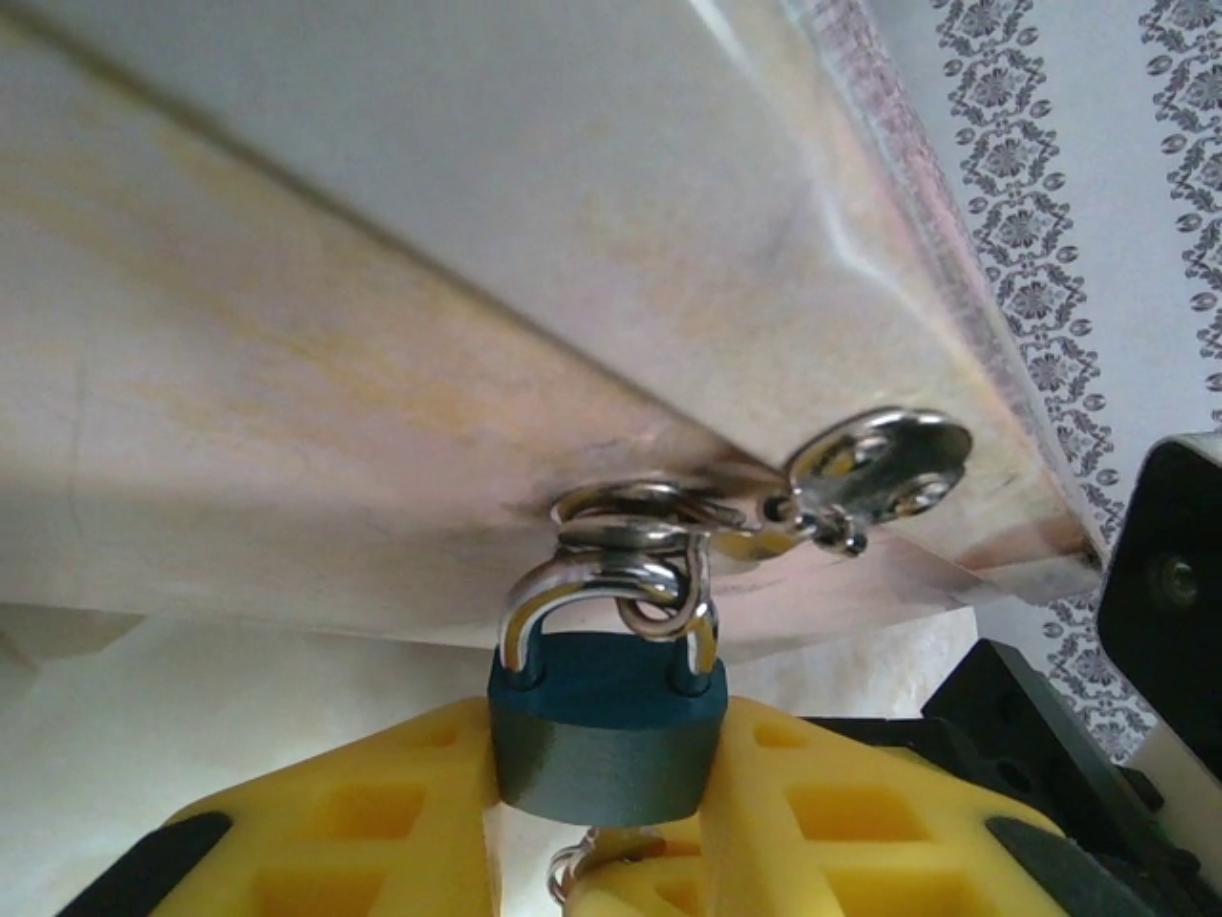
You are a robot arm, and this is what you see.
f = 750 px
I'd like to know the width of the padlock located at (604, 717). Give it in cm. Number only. 2.5
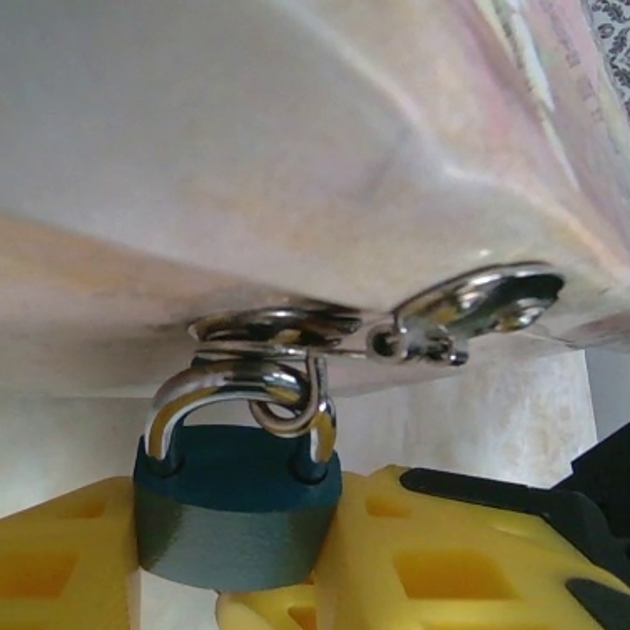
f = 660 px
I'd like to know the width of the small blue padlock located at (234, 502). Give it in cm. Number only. 2.6
